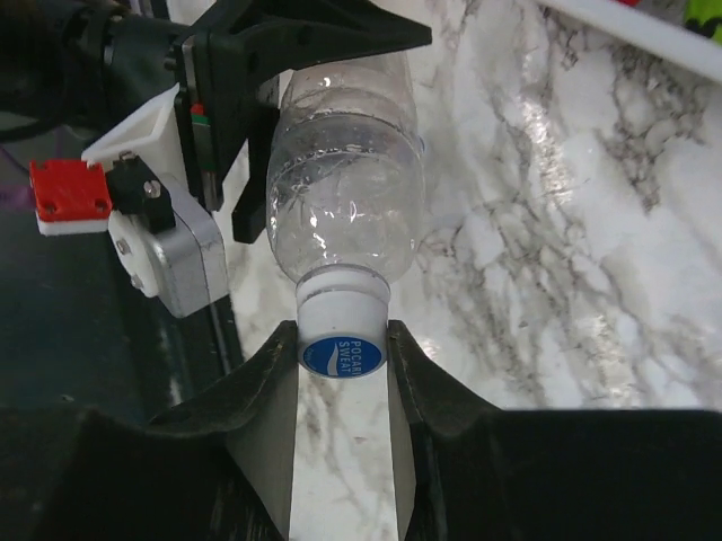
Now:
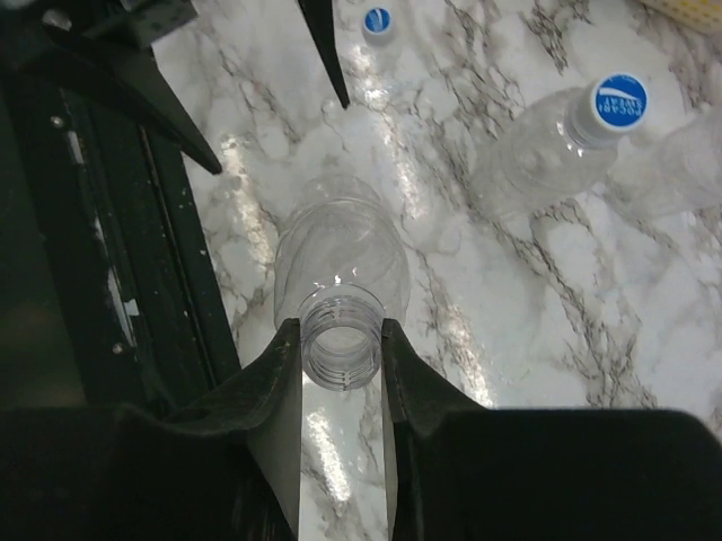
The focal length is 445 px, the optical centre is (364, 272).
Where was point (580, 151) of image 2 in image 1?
hidden
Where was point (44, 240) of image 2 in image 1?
[128, 342]
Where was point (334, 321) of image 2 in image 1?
moved
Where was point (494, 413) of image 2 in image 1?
on the gripper
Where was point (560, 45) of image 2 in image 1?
[650, 175]
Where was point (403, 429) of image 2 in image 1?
on the gripper
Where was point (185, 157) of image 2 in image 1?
[229, 281]
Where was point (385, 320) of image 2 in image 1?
on the gripper
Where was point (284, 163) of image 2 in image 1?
hidden
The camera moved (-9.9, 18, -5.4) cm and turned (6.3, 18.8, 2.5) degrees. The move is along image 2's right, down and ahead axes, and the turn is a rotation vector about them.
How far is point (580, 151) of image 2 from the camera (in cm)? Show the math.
Match in image 1: hidden, so can't triangulate
Estimated depth ≈ 23.8 cm
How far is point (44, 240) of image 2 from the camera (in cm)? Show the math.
Match in image 1: (128, 342)
Lens distortion: small
Without the rotation = (128, 342) rotated by (-6.3, -18.8, -2.5) degrees = (-115, 440)
Parallax in y = 440 − 240 = 200 px
Pixels from centre = 440 − 272 = 168 px
Depth = (focal length × move down − pixels from centre × move ahead) / parallax = (445 × 18 − 168 × (-5.4)) / 200 = (8010 − (-907.2)) / 200 = 8917.2 / 200 = 44.6 cm
